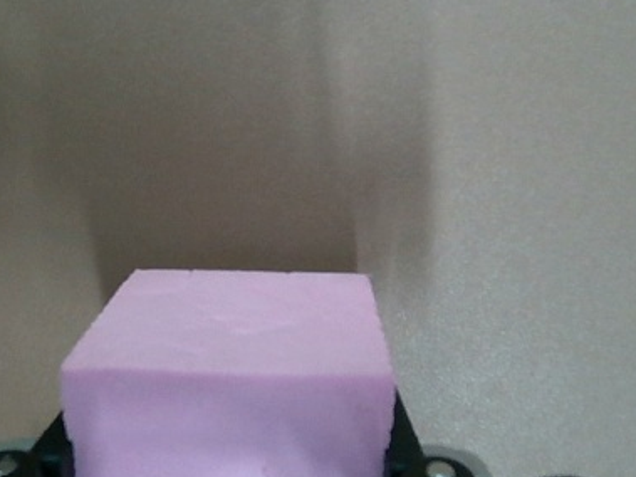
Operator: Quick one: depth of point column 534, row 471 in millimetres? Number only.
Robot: 202
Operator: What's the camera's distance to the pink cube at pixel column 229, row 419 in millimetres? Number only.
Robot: 121
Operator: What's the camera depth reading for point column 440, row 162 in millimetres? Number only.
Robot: 182
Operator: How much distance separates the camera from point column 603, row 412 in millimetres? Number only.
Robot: 197
